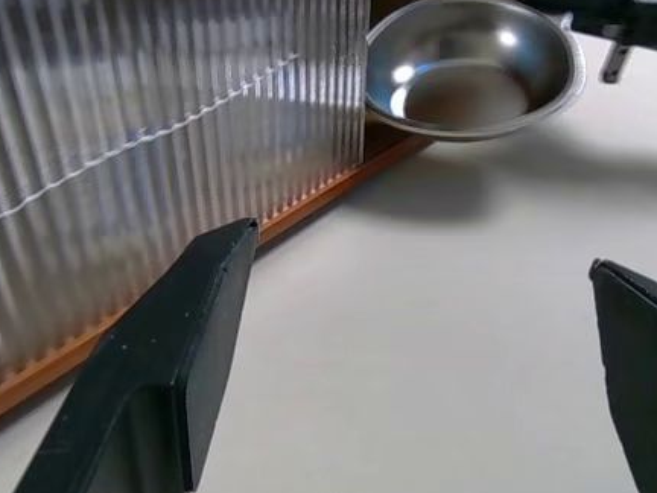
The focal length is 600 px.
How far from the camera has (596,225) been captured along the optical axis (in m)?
0.35

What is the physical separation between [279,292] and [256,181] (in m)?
0.06

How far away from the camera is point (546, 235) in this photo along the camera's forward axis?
1.137 ft

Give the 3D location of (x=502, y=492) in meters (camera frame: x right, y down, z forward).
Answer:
(0.064, 0.090, 0.218)

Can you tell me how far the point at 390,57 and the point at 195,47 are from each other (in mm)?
179

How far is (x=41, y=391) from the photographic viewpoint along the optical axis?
0.836 ft

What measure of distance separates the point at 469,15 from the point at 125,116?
255 millimetres

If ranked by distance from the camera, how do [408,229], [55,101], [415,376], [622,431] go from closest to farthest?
[622,431], [55,101], [415,376], [408,229]

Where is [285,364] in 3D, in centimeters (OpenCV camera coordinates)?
(-1.8, 5.1, 26.8)

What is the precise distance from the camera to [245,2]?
0.25 metres

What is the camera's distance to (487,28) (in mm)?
386

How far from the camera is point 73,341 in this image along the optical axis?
25.1 cm

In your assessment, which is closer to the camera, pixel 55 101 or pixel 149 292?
pixel 149 292

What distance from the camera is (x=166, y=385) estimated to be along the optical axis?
0.07 meters

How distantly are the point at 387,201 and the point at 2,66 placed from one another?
231 mm

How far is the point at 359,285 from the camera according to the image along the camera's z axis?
1.017 feet

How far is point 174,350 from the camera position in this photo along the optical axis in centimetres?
7.4

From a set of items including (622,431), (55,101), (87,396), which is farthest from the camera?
(55,101)

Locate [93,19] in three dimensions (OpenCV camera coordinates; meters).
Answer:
(-0.078, -0.076, 0.204)

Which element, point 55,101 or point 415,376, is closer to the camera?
point 55,101

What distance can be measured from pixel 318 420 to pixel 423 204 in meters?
0.17

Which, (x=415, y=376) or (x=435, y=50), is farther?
(x=435, y=50)

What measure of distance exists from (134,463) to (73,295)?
18.6 centimetres
